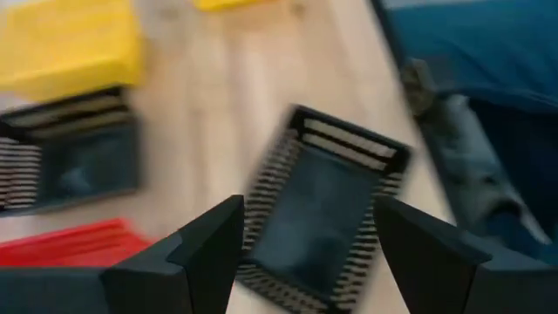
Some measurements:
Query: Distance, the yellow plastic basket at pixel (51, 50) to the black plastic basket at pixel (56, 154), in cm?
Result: 13 cm
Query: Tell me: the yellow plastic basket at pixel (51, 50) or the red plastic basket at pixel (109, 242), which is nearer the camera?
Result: The red plastic basket
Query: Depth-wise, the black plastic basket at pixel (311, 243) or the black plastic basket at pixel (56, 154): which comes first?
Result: The black plastic basket at pixel (311, 243)
